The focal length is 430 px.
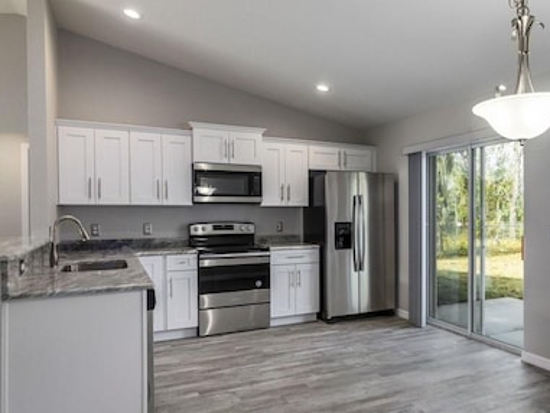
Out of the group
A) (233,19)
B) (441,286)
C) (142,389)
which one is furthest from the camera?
(441,286)

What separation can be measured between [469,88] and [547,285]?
1.94m

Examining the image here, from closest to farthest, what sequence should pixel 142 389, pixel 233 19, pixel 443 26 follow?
1. pixel 142 389
2. pixel 443 26
3. pixel 233 19

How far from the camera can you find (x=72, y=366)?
241cm

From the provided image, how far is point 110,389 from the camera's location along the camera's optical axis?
8.08 feet

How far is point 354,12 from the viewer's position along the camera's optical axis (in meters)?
3.18

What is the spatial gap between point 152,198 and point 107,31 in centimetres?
174

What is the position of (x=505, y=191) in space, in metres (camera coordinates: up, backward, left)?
(0.15, -3.88, -2.24)

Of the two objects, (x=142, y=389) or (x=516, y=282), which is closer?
(x=142, y=389)

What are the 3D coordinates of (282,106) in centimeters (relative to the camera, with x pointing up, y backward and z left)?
(131, -574, -13)

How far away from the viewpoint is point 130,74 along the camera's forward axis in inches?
205

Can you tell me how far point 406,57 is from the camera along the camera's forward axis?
3667 mm

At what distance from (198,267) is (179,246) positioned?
55 centimetres

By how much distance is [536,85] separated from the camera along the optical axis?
345cm

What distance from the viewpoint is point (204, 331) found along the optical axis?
478 cm

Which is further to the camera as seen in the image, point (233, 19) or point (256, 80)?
point (256, 80)

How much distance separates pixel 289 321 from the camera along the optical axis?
517cm

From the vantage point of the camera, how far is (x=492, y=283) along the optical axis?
4.07 metres

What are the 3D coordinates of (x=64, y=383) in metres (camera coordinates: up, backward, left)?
(-0.91, -2.40, 1.05)

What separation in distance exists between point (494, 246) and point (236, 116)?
3420mm

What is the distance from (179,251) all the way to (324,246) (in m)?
1.64

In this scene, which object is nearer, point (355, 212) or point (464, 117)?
point (464, 117)

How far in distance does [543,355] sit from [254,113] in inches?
165
